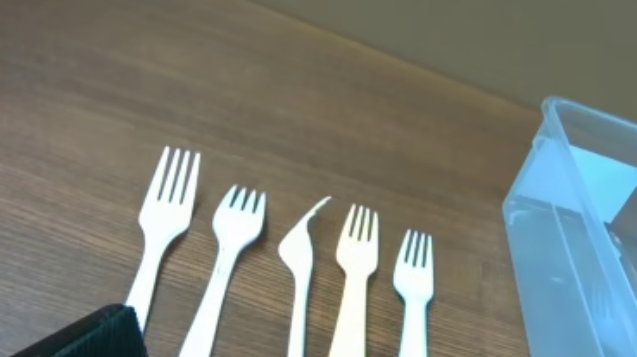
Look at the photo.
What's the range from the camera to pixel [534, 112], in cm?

Pixel [534, 112] sits about 60.2 centimetres away.

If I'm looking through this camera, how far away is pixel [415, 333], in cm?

Close to 31.8 centimetres.

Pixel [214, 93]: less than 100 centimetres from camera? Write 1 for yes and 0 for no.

1

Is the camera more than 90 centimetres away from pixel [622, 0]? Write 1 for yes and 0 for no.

0

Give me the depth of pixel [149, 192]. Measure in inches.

14.0 inches, roughly.

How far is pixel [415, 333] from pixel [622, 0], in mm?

Estimated: 420 millimetres.

